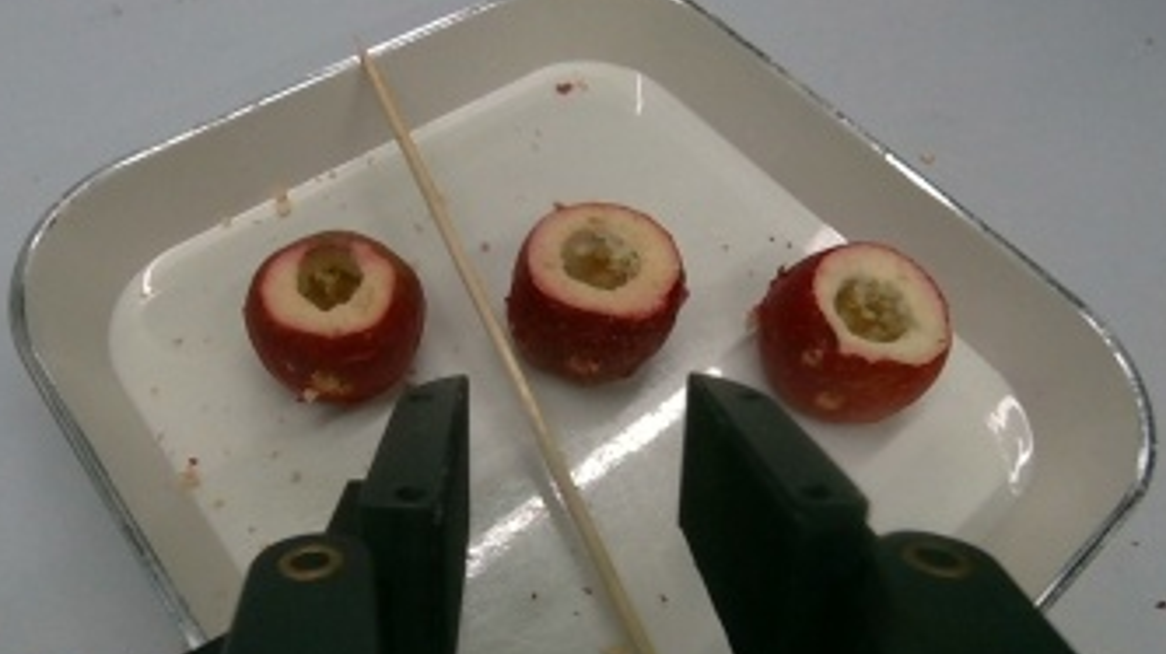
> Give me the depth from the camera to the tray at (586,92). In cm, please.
17.5
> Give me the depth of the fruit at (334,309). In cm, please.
12.1
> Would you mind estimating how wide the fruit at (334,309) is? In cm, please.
2.8
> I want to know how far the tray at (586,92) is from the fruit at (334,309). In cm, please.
9.0
